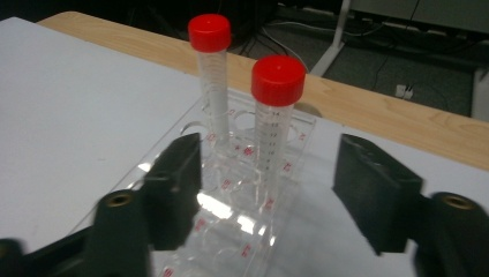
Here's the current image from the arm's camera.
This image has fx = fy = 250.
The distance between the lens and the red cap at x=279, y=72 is 3.7 in.
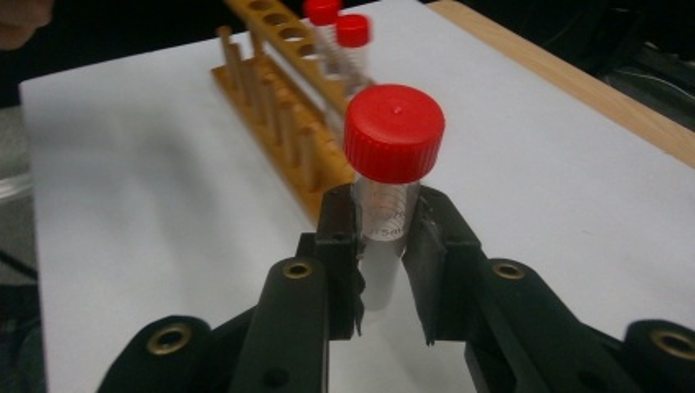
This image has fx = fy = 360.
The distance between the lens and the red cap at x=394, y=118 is 2.3 in.
